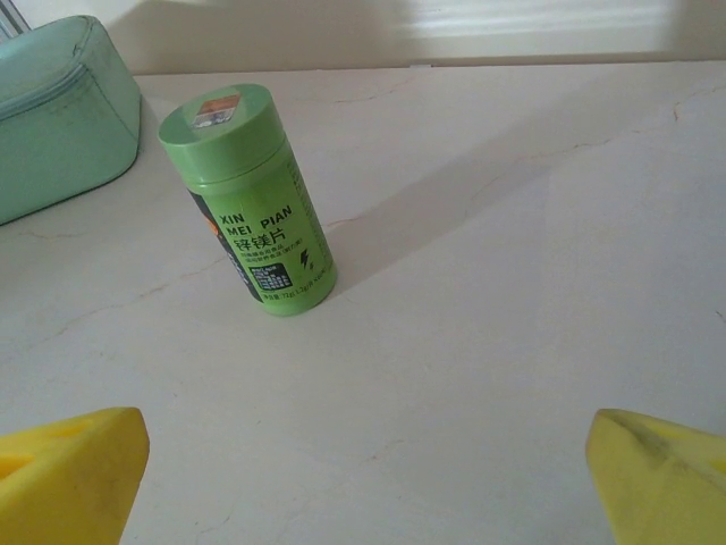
### How much reach is still needed along the approach axis to get level with the green bottle?
Options: 2.8 in | 4.5 in | 7.3 in
4.5 in

### Align with the green bottle: left or right?
Options: right | left
left

### Up-down offset from the TCP line to the green bottle, per the wrist camera (inches)?
Up by 0.5 in

